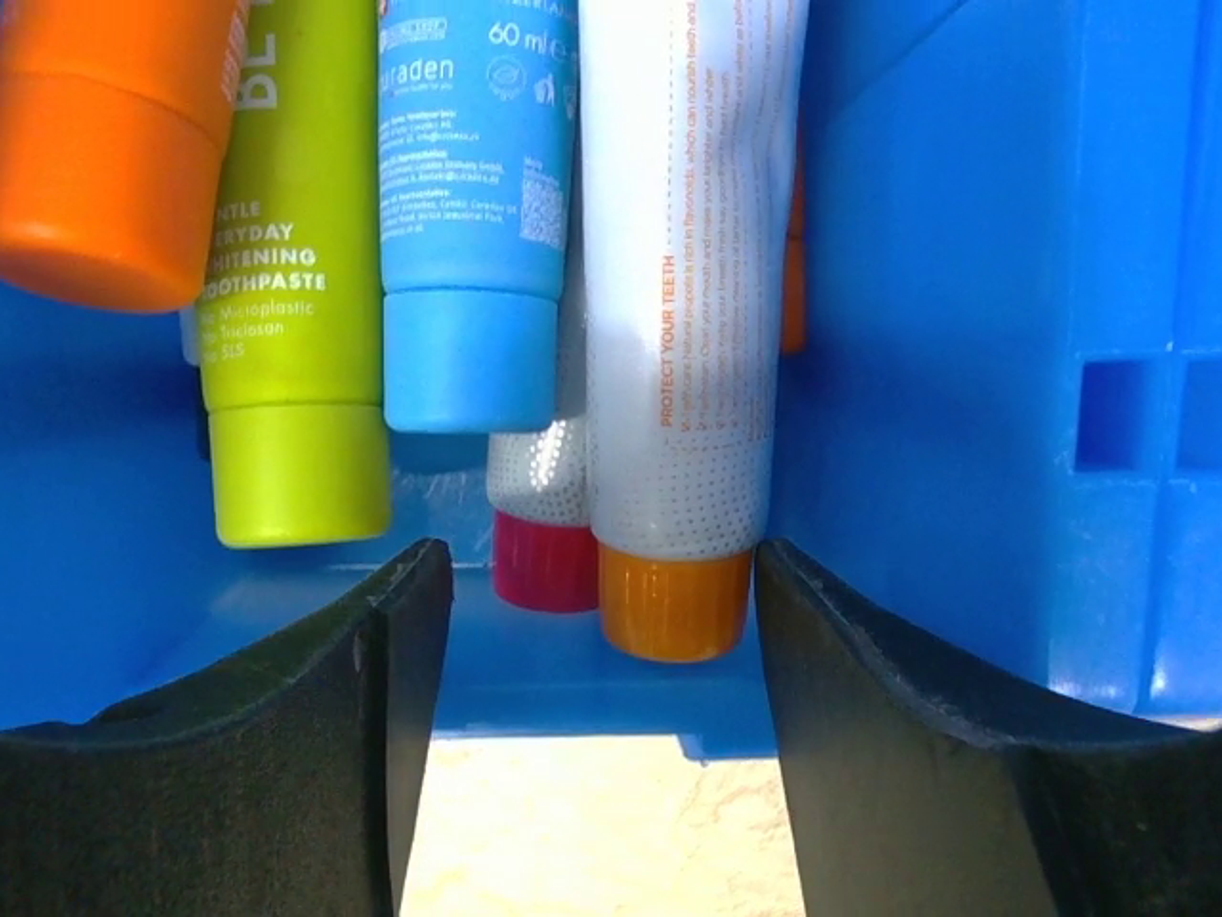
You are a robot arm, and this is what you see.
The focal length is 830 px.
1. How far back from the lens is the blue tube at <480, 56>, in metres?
The blue tube at <480, 56> sits about 0.129 m away.
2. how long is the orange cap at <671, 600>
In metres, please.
It's 0.026 m long.
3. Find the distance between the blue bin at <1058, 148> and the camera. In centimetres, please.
I'd say 7.8 cm.
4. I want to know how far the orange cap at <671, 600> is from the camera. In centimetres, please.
The depth is 14.0 cm.
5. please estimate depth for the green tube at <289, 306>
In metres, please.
It's 0.130 m away.
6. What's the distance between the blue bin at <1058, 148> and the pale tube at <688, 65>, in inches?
They're about 2.4 in apart.
